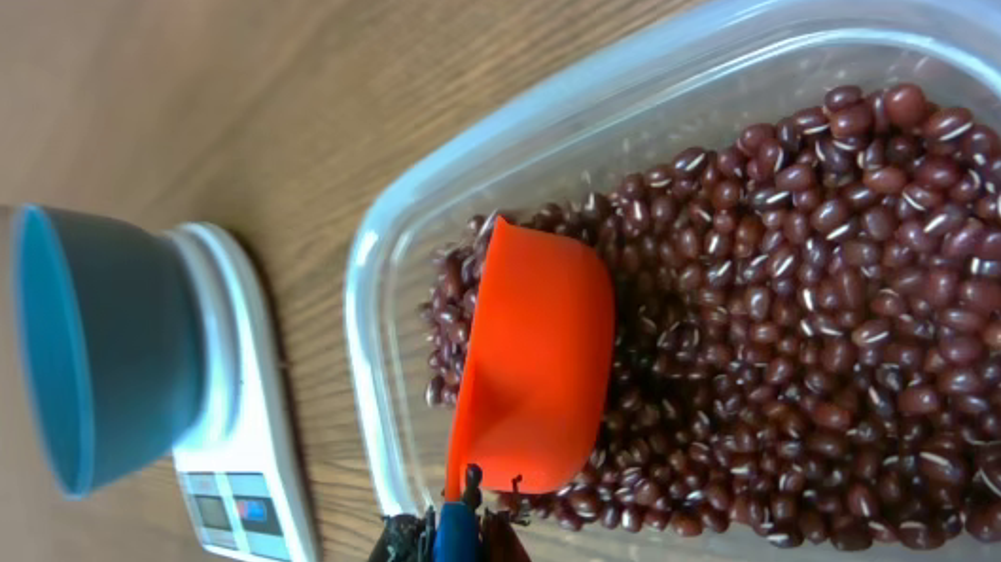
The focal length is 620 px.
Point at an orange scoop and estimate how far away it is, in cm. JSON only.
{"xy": [536, 373], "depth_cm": 12.1}
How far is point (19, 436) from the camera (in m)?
0.97
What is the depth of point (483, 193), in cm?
15.2
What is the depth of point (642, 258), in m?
0.15
